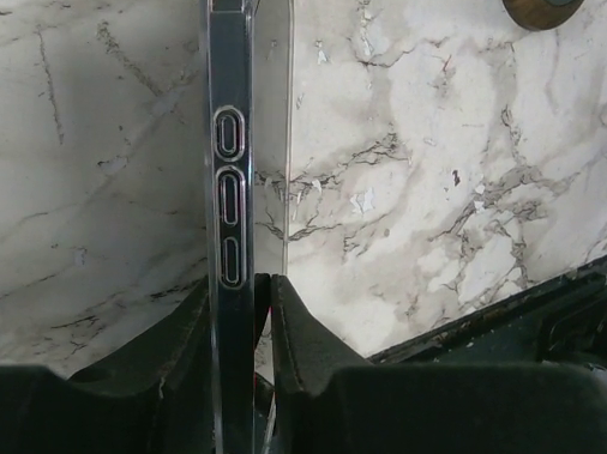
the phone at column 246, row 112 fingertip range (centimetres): 6.7
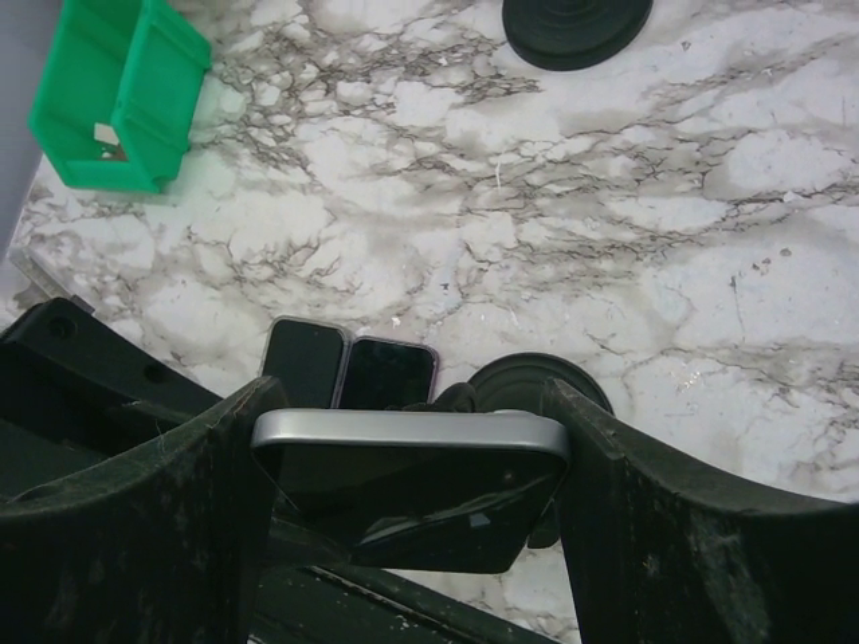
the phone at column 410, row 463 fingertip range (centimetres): 3.9
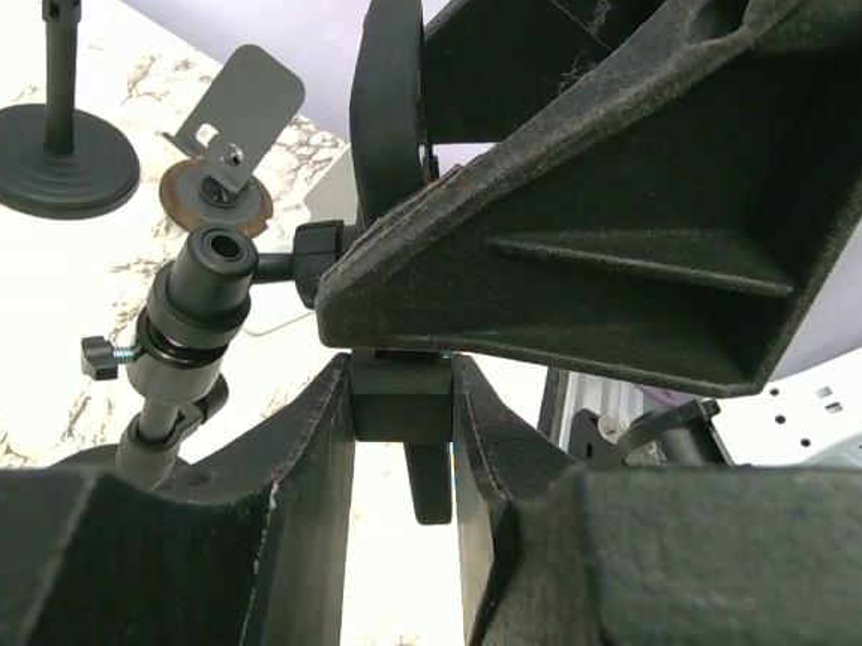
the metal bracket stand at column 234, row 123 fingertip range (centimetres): 36.1
